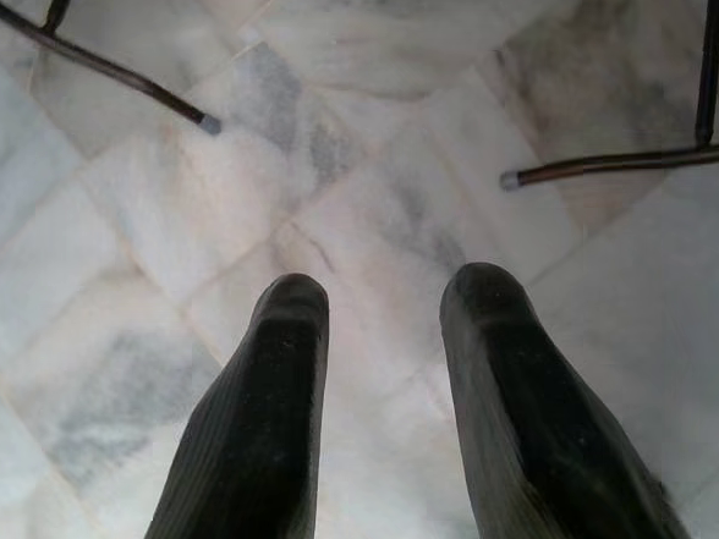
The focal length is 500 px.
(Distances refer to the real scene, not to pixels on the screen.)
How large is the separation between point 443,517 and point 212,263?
1.496 feet

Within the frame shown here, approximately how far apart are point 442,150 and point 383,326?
0.275m

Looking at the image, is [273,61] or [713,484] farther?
[273,61]

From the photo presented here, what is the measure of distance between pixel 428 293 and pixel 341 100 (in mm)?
326

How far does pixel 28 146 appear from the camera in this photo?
2.509 ft

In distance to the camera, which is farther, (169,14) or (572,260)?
(169,14)

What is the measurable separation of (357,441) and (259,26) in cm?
65.7

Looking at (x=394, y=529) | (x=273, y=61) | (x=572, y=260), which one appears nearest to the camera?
(x=394, y=529)

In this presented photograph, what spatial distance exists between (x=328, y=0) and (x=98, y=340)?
64.1 cm

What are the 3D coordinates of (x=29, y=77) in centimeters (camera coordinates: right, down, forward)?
(-53.8, -31.3, 79.7)

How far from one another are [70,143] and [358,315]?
1.714 ft

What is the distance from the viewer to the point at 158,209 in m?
0.720

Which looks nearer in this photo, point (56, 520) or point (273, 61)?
point (56, 520)

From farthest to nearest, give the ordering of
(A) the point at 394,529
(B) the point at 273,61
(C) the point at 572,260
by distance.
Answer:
(B) the point at 273,61, (C) the point at 572,260, (A) the point at 394,529

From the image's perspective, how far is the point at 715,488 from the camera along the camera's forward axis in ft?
2.093

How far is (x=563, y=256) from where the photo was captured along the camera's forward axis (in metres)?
0.697

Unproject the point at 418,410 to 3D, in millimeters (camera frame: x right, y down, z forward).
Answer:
(78, 185, 654)

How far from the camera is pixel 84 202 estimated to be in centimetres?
73.0

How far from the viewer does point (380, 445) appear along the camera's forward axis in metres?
0.646

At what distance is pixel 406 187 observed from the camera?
0.716 metres

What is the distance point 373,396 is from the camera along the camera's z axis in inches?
25.90

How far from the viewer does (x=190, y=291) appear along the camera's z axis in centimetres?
69.3

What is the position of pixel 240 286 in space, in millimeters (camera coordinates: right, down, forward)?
(-166, 24, 692)
